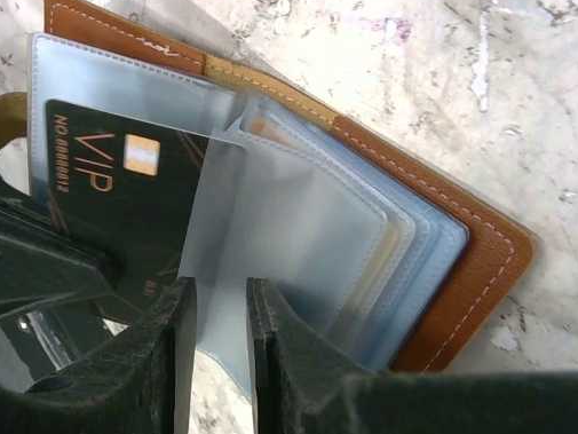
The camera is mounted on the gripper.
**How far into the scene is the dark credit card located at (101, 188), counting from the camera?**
139 mm.

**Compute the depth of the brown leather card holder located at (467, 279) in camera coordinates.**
116 mm.

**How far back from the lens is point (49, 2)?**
146 mm.

